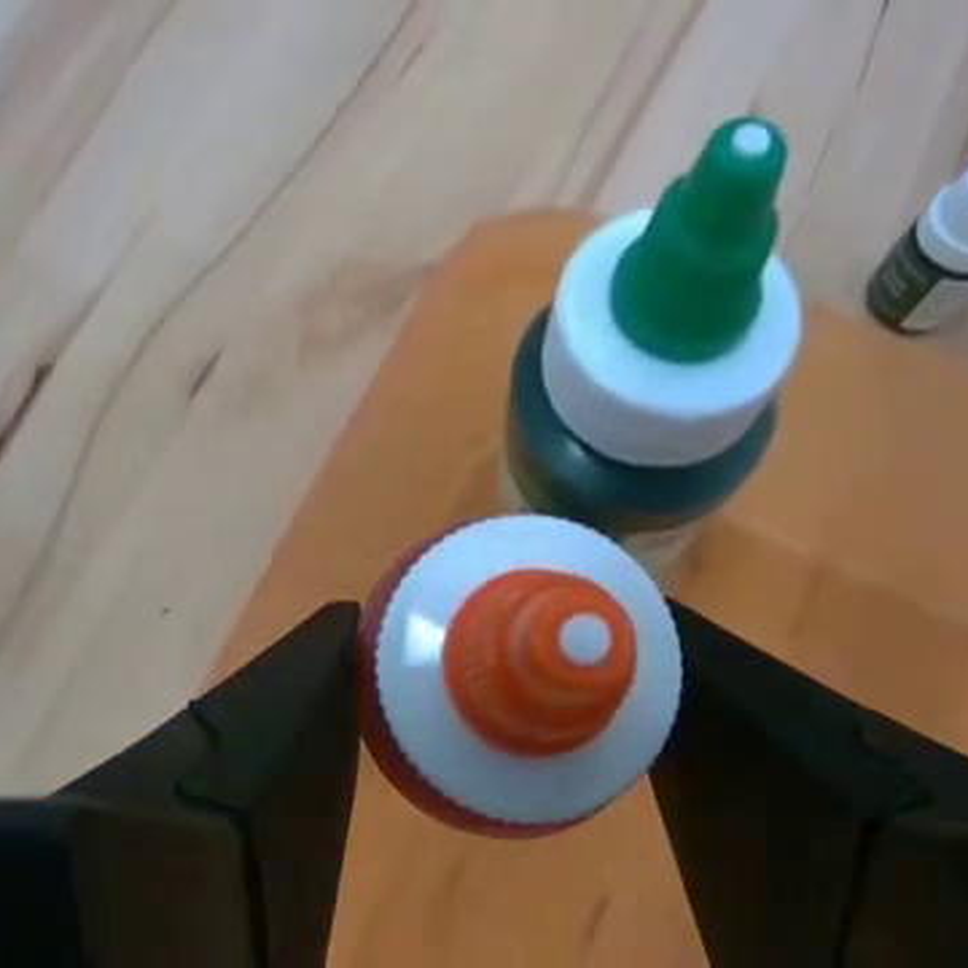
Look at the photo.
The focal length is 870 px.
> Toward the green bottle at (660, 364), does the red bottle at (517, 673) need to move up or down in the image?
up
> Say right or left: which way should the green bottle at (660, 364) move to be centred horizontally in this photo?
left
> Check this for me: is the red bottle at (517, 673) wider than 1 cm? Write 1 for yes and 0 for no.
1
